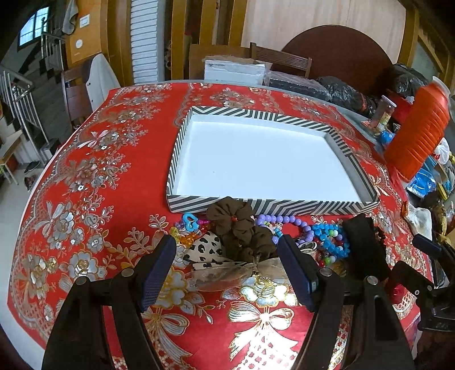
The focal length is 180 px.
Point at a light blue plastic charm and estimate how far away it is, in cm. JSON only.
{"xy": [190, 220], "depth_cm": 20.3}
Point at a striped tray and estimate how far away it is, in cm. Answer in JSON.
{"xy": [179, 203], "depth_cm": 19.1}
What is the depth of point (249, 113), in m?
0.33
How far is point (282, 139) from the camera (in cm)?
33.3
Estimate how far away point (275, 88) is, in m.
0.60
